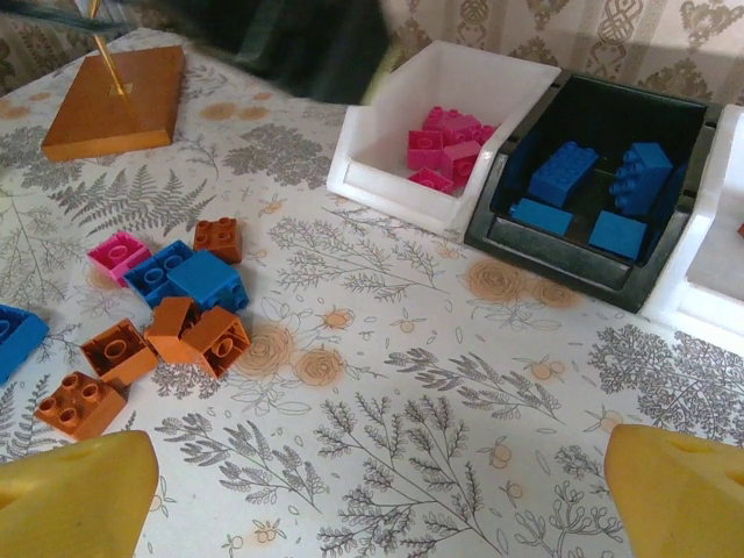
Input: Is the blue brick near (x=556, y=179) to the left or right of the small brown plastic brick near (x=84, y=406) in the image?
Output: right
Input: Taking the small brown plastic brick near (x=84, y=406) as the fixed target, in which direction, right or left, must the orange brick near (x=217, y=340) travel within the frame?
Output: left
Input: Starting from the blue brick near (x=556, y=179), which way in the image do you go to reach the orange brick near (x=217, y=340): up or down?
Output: down
